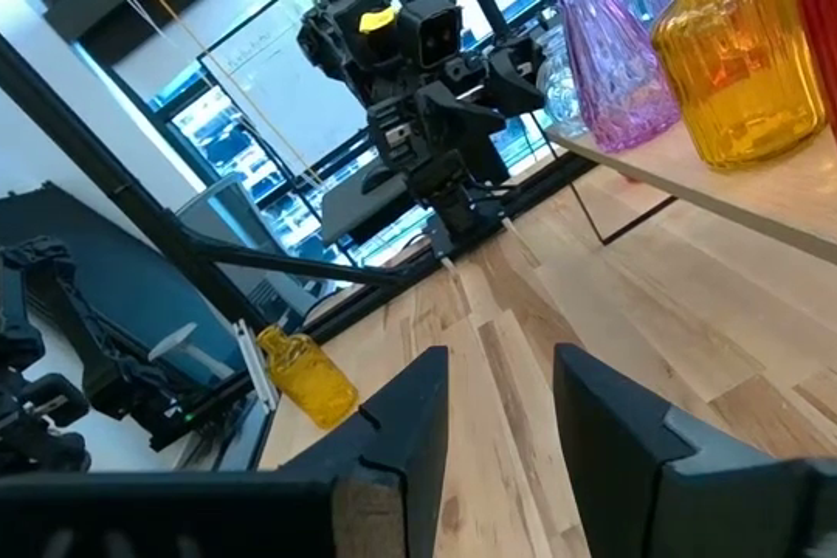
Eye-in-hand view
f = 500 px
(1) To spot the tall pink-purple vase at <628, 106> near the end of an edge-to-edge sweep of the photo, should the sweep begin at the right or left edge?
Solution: left
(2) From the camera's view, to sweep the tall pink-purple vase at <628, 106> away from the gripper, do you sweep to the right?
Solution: yes
